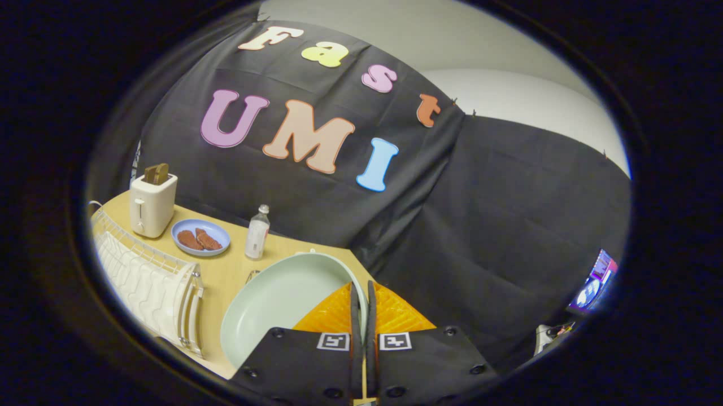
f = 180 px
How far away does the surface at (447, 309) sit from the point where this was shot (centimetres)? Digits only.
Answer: 81.4
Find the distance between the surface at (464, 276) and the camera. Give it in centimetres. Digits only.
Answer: 84.3
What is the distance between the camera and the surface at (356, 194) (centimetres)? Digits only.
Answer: 95.3
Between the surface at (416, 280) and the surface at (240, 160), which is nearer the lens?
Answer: surface at (240, 160)
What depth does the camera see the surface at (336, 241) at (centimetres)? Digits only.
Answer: 93.4
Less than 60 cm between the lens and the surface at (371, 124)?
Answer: no
